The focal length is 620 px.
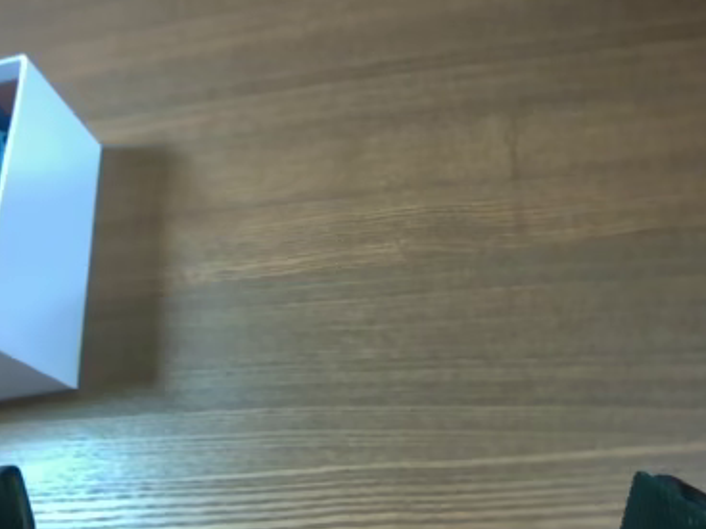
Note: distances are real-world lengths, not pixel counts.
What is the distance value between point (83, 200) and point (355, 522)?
0.274 metres

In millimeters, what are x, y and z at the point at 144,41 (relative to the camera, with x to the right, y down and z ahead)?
(-171, -183, 508)

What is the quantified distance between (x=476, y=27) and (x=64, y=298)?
33.6cm

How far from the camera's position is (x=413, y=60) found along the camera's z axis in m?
0.448

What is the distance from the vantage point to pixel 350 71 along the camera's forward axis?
45.3 cm

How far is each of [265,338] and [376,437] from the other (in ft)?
0.291

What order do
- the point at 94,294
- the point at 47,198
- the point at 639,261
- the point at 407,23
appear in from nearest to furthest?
the point at 639,261 < the point at 47,198 < the point at 94,294 < the point at 407,23

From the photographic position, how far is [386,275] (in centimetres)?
37.3

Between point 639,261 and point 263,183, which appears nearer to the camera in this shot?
point 639,261

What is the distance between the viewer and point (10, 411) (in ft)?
1.225

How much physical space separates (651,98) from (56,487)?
1.410ft

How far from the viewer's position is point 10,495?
8.7cm

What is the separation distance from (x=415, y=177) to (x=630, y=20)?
0.191 metres

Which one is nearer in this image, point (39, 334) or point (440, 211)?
point (39, 334)

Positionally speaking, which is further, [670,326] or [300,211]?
[300,211]

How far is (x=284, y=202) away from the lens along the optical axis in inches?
16.14

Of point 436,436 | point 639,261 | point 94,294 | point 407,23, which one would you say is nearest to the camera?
point 436,436

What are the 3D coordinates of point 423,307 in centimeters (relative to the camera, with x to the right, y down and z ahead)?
(4.0, 2.5, 36.0)

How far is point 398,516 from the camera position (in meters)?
0.310

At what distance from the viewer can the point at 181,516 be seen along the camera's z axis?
12.90 inches

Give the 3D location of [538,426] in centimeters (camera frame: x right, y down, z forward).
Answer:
(9.5, 8.3, 31.9)

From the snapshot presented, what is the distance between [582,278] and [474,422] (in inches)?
4.03

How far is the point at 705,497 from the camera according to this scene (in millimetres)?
82
